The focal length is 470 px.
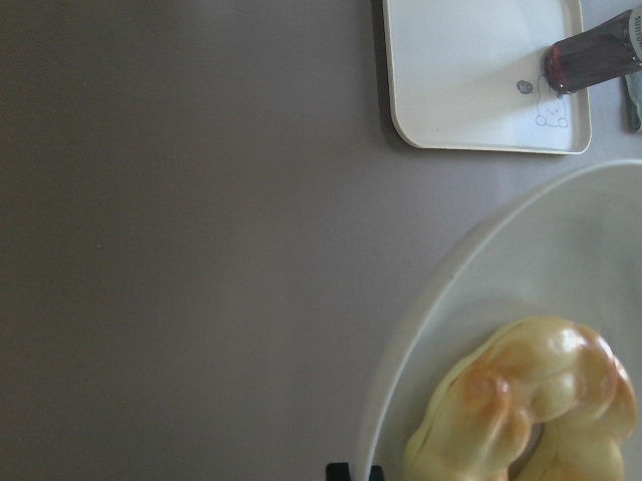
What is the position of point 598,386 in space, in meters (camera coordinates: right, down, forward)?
(0.111, 0.057, 0.186)

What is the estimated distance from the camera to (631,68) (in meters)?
0.500

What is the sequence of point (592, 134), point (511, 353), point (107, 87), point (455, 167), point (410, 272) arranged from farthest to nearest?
point (592, 134)
point (455, 167)
point (410, 272)
point (107, 87)
point (511, 353)

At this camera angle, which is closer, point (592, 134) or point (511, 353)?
point (511, 353)

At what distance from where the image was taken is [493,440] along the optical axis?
6.41 inches

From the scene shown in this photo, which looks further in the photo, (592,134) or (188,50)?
(592,134)

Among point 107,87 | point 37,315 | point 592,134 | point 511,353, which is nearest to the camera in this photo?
point 511,353

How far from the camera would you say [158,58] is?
355 millimetres

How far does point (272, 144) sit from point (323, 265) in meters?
0.114

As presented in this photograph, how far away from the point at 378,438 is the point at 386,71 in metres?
0.381

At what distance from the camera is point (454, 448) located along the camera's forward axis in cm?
16.5

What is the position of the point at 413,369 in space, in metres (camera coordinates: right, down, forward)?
(0.032, 0.044, 0.164)

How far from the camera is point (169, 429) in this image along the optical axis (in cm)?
34.8

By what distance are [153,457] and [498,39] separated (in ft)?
1.773

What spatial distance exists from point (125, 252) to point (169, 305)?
0.165ft

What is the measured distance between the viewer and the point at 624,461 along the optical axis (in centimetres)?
20.0

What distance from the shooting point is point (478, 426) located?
0.535ft

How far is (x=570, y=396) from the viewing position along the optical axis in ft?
0.592

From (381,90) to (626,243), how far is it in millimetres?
296

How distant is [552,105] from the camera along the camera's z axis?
57.0 cm

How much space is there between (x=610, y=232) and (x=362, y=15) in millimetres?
334

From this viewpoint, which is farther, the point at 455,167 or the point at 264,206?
the point at 455,167

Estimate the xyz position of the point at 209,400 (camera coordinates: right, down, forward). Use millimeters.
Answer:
(-87, 122, 363)
